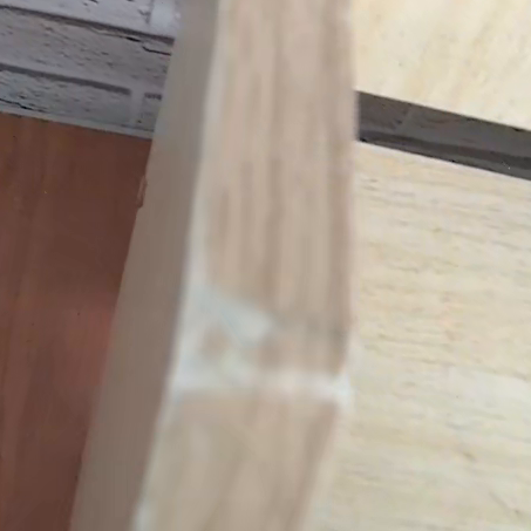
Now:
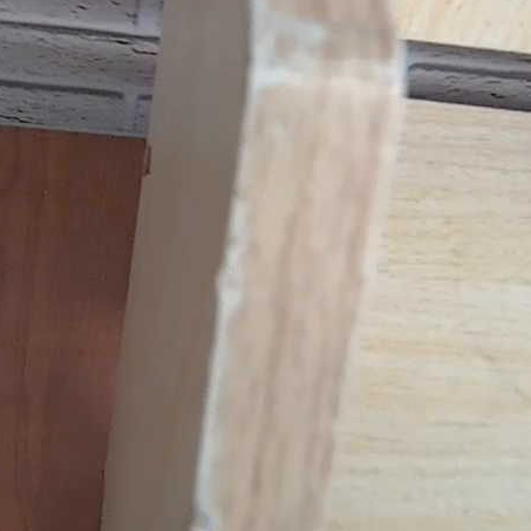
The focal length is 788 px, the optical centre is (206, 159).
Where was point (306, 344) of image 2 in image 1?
moved
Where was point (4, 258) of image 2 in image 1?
out of view
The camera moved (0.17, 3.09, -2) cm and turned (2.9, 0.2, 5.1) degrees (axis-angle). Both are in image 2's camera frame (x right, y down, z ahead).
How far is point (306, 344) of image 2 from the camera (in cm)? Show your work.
In image 1: it moved, so can't triangulate
Estimated depth ≈ 6.2 cm
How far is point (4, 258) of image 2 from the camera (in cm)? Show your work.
In image 1: out of view, so can't triangulate
Estimated depth ≈ 46.7 cm
